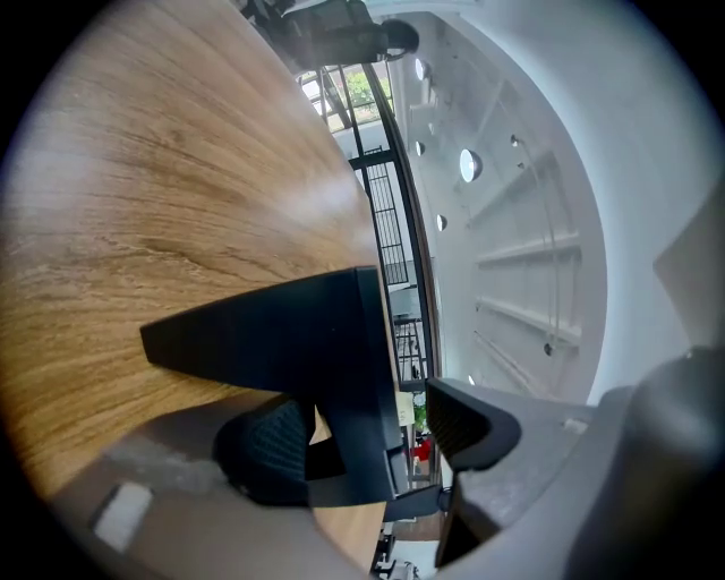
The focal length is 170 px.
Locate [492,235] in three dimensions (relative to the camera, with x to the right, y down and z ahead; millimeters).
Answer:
(3340, -1543, 3857)

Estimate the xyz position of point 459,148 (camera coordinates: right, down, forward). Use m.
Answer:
(2.458, -3.826, 3.435)

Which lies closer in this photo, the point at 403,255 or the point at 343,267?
the point at 343,267

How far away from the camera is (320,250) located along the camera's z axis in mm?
234

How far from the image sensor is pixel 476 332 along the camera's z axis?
203.91 inches

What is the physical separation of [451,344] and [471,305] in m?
1.552

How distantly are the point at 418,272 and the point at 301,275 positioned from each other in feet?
2.269

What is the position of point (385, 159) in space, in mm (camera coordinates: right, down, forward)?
(101, -707, 770)

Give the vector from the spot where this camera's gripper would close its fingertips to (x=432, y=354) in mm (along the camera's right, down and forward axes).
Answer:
(312, 246, 673)

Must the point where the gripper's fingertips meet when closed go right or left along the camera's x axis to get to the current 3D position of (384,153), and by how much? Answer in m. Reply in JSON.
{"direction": "right", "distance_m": 0.087}

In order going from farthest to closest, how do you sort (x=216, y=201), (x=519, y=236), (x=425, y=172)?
(x=425, y=172)
(x=519, y=236)
(x=216, y=201)

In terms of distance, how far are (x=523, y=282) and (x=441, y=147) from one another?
4.214 meters

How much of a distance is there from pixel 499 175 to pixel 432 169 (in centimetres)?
249.6

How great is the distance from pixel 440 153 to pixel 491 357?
6117 millimetres

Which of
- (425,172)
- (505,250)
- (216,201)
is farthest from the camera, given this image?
(425,172)

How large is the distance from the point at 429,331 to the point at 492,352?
4.824 meters

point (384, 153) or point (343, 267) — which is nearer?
point (343, 267)

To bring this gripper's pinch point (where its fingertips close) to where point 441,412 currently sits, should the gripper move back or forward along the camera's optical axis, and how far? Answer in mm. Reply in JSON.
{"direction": "back", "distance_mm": 23}

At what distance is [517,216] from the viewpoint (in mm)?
2731

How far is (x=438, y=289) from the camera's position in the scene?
17.857 feet

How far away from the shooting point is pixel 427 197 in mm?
4981

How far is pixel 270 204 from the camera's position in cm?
14.2

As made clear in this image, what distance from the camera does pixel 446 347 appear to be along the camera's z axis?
5595 mm

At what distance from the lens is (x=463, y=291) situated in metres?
5.160

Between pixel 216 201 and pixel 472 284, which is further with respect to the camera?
pixel 472 284

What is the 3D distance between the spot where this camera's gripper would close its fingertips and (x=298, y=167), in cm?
25.7

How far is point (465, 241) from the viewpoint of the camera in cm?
484.1
